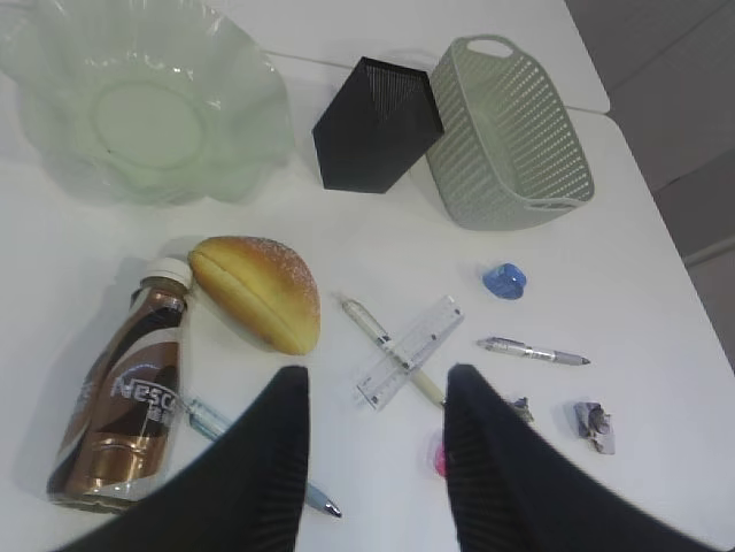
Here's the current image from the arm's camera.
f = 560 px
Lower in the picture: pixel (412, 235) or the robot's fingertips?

the robot's fingertips

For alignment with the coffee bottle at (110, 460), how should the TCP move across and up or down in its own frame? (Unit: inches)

5.8 inches to the left, 5.8 inches down

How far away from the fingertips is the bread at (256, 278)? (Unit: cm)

29.9 centimetres

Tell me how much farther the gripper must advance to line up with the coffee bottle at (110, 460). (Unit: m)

0.153 metres

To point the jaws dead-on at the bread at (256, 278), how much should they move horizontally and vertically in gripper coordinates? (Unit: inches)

3.3 inches to the left, 3.5 inches down

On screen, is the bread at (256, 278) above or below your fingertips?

above

